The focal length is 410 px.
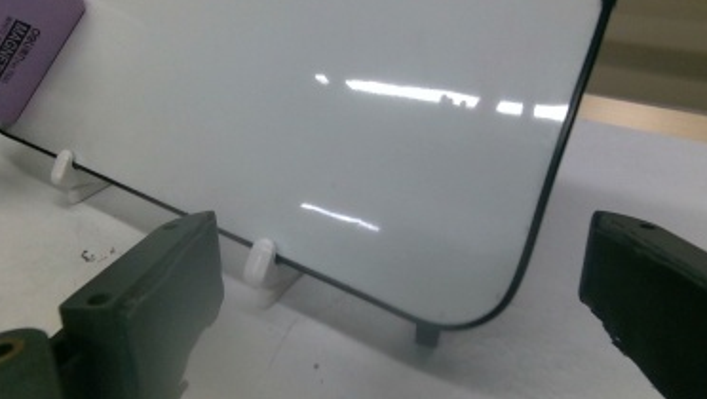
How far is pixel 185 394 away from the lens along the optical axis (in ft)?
0.571

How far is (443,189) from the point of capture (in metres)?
0.165

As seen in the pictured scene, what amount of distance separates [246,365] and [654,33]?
4.793 ft

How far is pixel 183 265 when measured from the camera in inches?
3.05

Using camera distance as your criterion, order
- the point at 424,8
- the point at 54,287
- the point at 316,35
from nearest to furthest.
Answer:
the point at 424,8, the point at 316,35, the point at 54,287

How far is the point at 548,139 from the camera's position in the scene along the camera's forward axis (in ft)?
0.493

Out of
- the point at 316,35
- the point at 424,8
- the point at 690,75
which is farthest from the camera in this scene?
the point at 690,75

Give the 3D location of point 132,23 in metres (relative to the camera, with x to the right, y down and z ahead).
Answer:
(-0.135, -0.108, 0.255)

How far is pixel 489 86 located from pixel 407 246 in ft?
0.234

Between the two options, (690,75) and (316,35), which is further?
(690,75)

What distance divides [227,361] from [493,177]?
0.457 feet

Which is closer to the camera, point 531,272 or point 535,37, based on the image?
point 535,37

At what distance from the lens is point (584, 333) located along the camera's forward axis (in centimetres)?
18.6

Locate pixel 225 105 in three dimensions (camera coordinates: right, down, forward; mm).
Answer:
(-67, -49, 217)

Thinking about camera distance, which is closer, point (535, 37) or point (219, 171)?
point (535, 37)

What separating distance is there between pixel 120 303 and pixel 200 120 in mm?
178

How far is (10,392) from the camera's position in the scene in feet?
0.168

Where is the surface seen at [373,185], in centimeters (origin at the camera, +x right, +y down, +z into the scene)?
(0.9, -0.6, 17.8)

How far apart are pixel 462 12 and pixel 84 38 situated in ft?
0.813

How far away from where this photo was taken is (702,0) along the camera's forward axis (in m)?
1.087

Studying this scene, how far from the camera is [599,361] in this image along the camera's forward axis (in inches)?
6.87

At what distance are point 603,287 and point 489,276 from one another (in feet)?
0.228

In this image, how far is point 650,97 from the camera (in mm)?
1264
